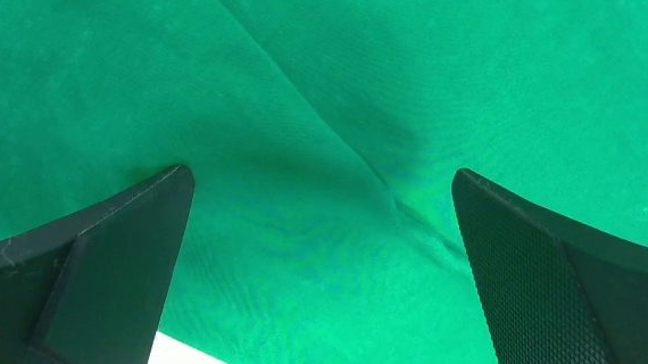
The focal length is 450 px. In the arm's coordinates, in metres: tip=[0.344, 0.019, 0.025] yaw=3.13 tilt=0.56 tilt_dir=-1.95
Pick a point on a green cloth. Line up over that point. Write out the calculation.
Green cloth: at (325, 27)
Where the gripper would land: (313, 164)
Gap right in the picture ≈ 0.004 m
Gap up in the picture ≈ 0.048 m
Picture right, in the arm's axes = (cos(yaw), sin(yaw)) = (cos(3.13), sin(3.13)) = (-1.000, 0.012)
Picture up, in the arm's axes = (-sin(yaw), cos(yaw)) = (-0.012, -1.000)
Move = gap right · picture right + gap up · picture up = 0.004 · (-1.000, 0.012) + 0.048 · (-0.012, -1.000) = (-0.005, -0.048) m
Goal = tip + move = (0.344, 0.019) + (-0.005, -0.048) = (0.339, -0.029) m
Distance to move = √((-0.005)² + (-0.048)²) = 0.048 m
Lined up already (within 0.02 m)? 0.048 ≥ 0.02, so no
